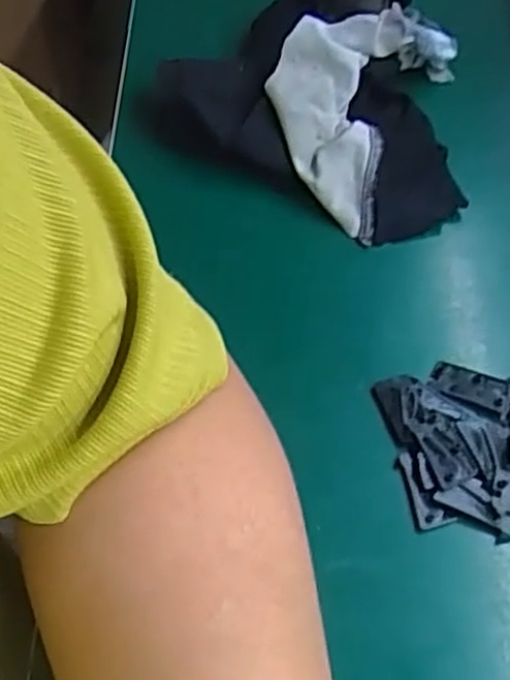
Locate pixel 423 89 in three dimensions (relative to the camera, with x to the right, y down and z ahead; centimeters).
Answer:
(9.5, -14.2, 46.3)

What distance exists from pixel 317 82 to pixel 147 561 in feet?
0.949

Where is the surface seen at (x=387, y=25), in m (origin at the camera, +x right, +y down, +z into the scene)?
(0.068, -0.164, 0.425)

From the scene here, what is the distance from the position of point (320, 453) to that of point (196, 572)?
0.424 ft

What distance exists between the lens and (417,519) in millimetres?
313

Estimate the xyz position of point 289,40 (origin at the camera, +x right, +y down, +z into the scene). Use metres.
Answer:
(0.016, -0.154, 0.412)

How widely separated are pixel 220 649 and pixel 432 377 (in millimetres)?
187

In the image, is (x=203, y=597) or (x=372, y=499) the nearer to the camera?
(x=203, y=597)

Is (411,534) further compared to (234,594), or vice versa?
(411,534)

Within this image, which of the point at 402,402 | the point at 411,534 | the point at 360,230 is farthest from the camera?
the point at 360,230

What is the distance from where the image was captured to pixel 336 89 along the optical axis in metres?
0.412

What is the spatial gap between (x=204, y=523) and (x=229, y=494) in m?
0.013

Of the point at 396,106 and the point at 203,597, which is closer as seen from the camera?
the point at 203,597

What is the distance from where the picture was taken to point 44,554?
0.761ft

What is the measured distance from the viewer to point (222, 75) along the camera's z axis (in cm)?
43.4

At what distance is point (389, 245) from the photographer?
398mm

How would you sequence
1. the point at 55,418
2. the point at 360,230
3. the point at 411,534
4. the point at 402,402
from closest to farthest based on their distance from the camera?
the point at 55,418
the point at 411,534
the point at 402,402
the point at 360,230

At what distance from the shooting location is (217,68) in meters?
0.434

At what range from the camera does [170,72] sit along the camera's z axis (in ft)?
1.443

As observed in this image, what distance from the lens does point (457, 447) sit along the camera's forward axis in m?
0.325

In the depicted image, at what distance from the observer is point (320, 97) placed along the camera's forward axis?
1.348 feet

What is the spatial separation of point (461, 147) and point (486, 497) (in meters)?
0.218
